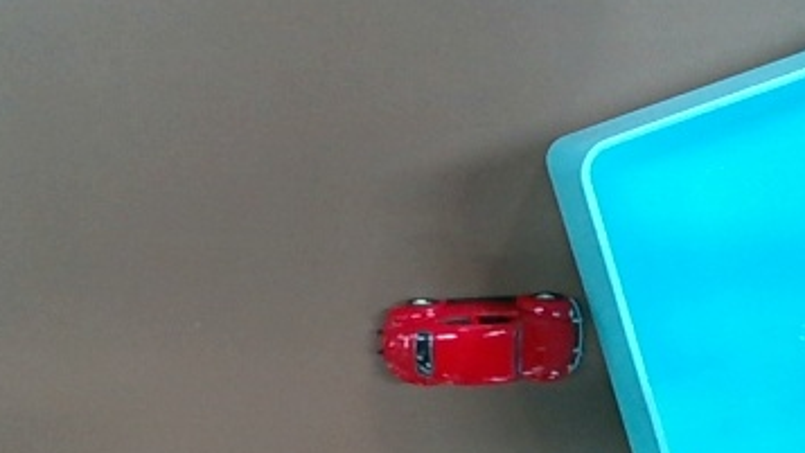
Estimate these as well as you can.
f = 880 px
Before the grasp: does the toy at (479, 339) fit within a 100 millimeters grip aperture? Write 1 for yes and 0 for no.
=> 1
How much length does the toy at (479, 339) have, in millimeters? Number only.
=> 109
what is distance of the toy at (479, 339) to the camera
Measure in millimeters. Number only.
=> 462
